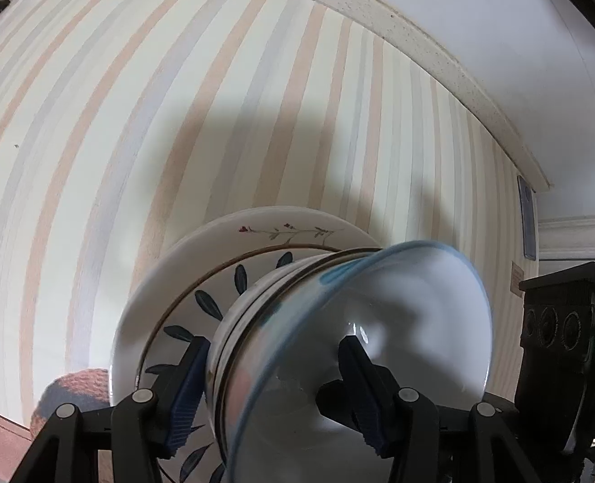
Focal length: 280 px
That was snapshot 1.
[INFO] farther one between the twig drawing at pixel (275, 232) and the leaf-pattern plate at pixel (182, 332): The twig drawing
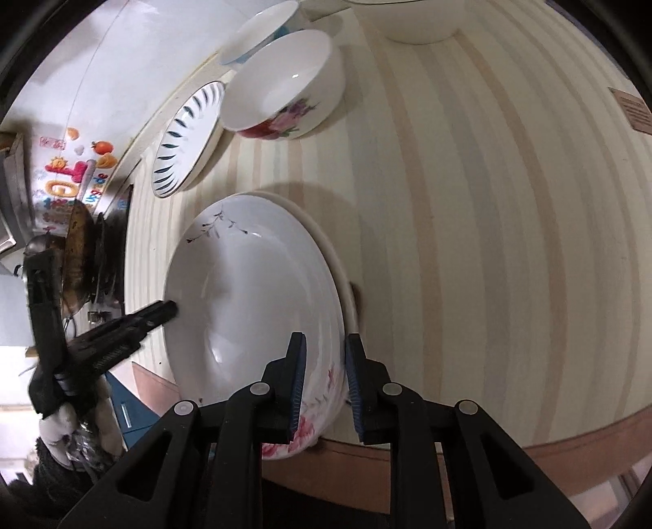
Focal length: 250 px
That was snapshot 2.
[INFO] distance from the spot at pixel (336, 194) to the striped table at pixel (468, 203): 3.7 in
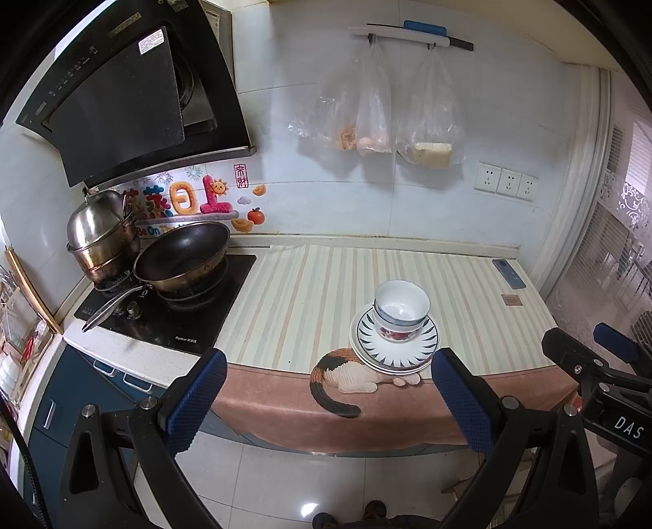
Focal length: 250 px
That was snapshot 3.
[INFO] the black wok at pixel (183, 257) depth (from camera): 27.5 in
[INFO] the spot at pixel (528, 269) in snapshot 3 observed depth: 28.8 in
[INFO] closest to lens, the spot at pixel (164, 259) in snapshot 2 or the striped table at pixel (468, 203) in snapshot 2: The striped table at pixel (468, 203) in snapshot 2
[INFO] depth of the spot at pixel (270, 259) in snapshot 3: 31.3 in
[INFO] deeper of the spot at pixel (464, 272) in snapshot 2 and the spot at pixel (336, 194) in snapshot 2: The spot at pixel (336, 194) in snapshot 2
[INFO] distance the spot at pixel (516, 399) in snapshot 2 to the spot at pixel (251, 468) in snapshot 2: 6.2 in
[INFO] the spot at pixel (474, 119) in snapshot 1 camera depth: 13.3 in
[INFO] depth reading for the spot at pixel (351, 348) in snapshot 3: 21.0 in
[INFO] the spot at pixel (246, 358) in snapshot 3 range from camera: 20.2 in
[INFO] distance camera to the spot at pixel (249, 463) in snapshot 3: 35.0 in
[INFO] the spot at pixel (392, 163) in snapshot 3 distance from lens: 25.2 in
